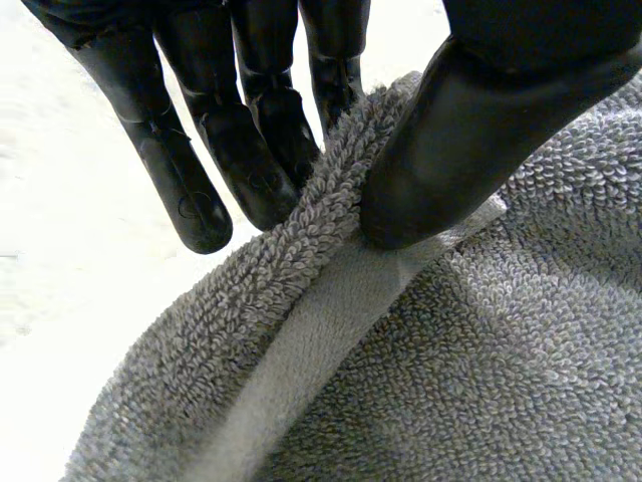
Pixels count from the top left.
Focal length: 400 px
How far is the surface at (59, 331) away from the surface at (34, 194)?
I'd say 17.4 cm.
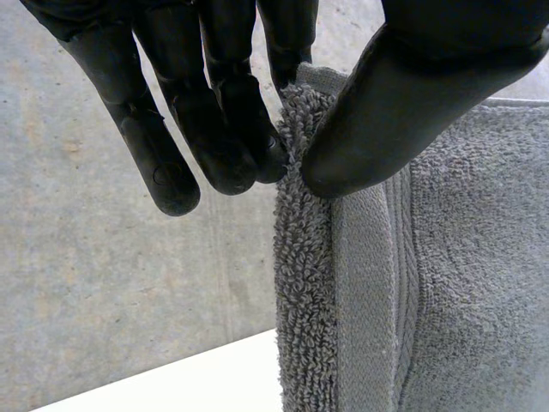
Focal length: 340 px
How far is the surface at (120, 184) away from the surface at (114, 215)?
I'd say 5.9 cm.
